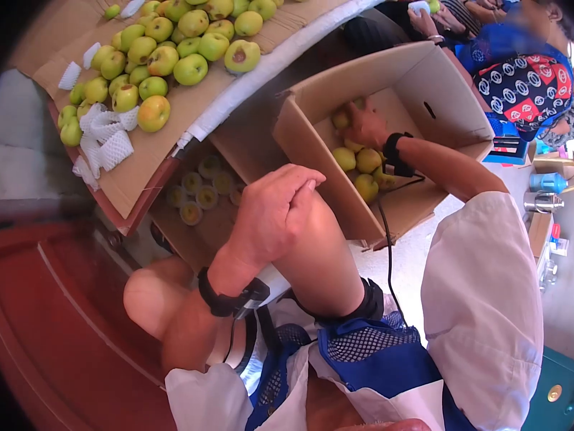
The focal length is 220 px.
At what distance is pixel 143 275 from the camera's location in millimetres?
313

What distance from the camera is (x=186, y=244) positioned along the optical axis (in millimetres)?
719

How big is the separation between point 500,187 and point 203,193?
78.5 centimetres

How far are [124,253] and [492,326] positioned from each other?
3.120 ft

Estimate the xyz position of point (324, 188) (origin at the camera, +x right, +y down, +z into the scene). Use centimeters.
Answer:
(5.6, -4.0, 32.5)

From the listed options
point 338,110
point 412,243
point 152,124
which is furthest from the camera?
point 412,243

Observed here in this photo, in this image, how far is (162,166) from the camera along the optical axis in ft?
1.190

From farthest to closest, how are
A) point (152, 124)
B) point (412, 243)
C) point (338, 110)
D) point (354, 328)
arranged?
point (412, 243), point (338, 110), point (152, 124), point (354, 328)

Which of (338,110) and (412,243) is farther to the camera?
(412,243)

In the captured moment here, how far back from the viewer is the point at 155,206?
0.692 m

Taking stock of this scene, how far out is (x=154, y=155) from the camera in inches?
13.89

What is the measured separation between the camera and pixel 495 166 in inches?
35.27

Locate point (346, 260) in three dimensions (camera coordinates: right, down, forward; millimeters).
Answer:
(86, 65, 306)

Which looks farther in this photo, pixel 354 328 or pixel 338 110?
pixel 338 110

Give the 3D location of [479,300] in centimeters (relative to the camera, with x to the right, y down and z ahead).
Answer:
(16.7, 7.3, 12.6)

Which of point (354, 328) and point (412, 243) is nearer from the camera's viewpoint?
point (354, 328)

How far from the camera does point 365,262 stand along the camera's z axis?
0.800 meters

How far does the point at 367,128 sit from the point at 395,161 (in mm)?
90

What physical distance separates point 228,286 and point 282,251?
8.0 centimetres

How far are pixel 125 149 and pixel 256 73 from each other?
286 millimetres

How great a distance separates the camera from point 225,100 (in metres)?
0.352

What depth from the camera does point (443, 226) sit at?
0.890ft

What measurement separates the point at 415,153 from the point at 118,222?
0.585 metres
